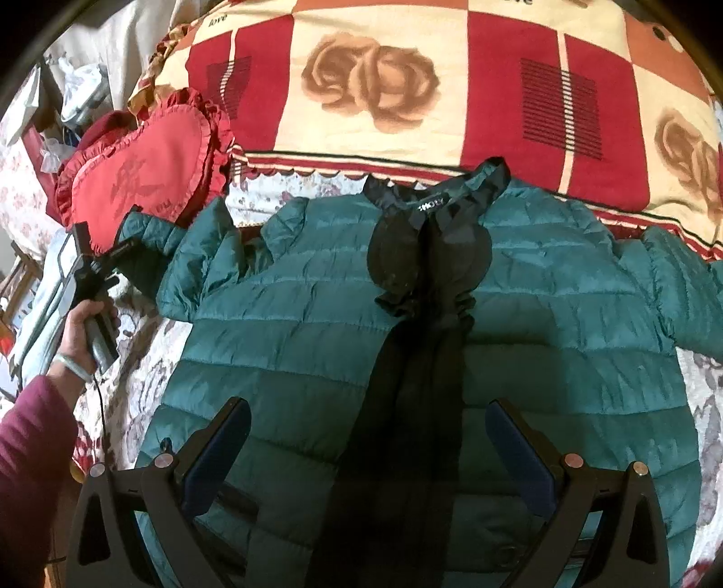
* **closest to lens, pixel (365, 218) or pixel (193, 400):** pixel (193, 400)
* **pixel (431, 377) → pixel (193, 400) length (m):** 0.19
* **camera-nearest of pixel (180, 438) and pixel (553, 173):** pixel (180, 438)
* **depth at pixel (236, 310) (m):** 0.24
